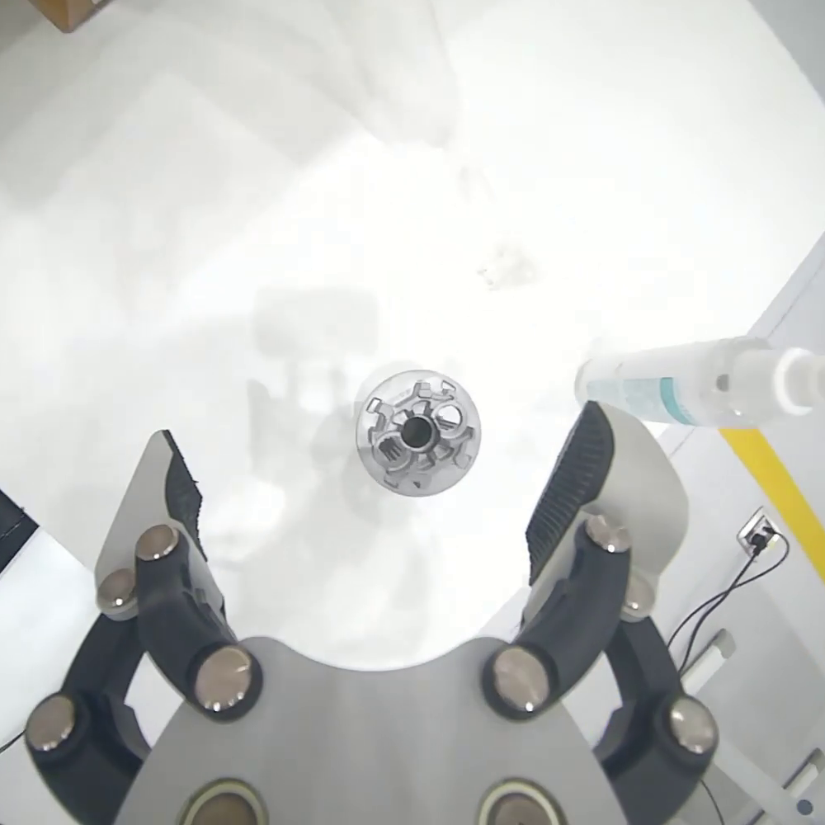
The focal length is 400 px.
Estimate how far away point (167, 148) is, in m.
0.22
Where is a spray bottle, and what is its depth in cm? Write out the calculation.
Pixel: (710, 387)
Edges: (728, 338), (738, 428)
Size in pixels = √((738 - 728)² + (428 - 338)²) = 91 px
True size ≈ 3.8 cm
Distance from the camera = focal length × true size / size in pixels = 400 × 3.8 / 91 = 16.7 cm
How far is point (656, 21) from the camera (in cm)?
25.1
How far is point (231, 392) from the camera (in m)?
0.23
